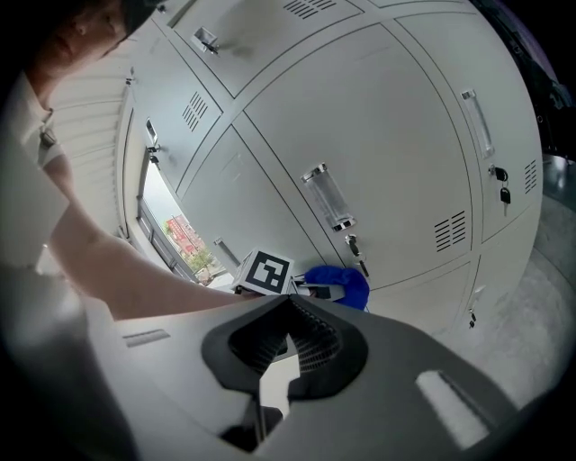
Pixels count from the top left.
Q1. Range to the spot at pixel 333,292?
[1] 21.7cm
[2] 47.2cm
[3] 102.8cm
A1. [1]

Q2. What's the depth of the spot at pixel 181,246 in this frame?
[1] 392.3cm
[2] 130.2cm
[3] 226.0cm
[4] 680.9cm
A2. [3]

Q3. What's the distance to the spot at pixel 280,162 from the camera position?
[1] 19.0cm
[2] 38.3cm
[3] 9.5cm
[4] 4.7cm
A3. [1]

